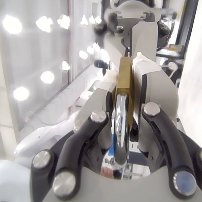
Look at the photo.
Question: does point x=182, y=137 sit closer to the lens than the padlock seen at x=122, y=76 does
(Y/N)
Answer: Y

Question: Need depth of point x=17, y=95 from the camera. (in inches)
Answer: Approx. 165.2 inches

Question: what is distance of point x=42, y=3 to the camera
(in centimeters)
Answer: Approx. 416.2 centimeters

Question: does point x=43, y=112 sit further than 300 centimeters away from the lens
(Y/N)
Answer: Y

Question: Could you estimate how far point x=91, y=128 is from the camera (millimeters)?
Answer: Approx. 82 millimeters

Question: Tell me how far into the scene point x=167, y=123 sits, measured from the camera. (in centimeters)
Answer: Approx. 7.6 centimeters

